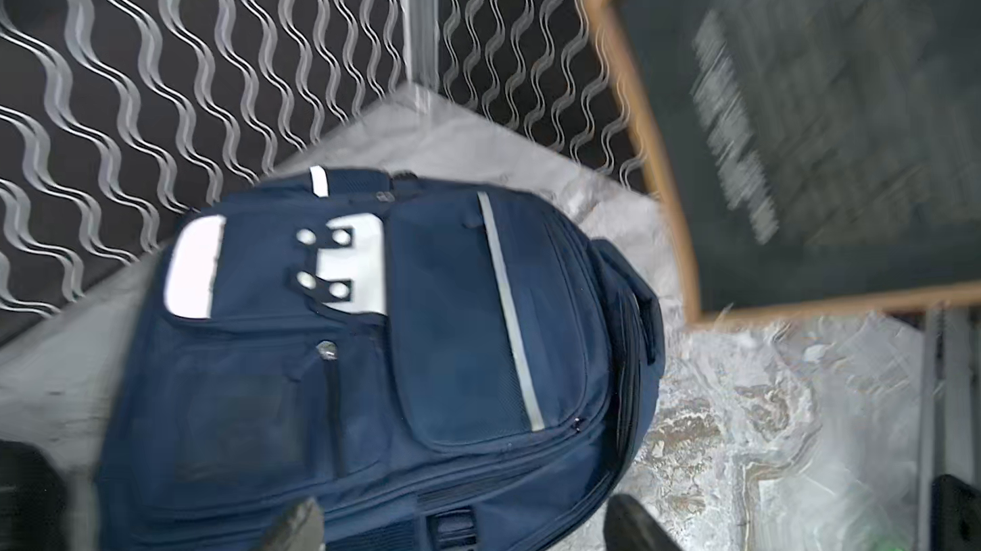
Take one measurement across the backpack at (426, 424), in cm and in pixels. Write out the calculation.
Real size ≈ 39.1 cm
Edge pixels: (125, 377), (632, 457)
Size in the image = √((632 − 125)² + (457 − 377)²) = 513 px
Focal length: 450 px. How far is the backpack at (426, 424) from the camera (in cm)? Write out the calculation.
Depth = focal length × real size / size in the image = 450 × 39.1 / 513 = 34.3 cm
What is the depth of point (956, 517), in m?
0.371
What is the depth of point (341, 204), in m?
0.473
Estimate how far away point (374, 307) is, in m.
0.398
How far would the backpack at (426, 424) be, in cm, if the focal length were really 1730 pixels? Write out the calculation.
Depth = focal length × real size / size in the image = 1730 × 39.1 / 513 = 131.9 cm
